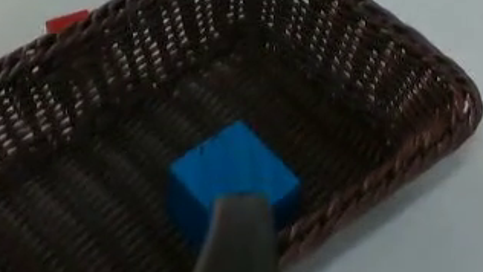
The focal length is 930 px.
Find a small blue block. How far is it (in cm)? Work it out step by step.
Position in the image: (231, 162)
Endpoints: (179, 226), (279, 161)
Apparent span = sqrt((279 - 179)^2 + (226 - 161)^2) = 119 px
True span: about 6.6 cm
Distance = focal length * true span / apparent span = 930 * 6.6 / 119 = 51.6 cm
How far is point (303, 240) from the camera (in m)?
0.445
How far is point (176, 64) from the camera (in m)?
0.593
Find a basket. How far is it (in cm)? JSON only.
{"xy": [20, 184], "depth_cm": 53.7}
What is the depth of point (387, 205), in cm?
53.8
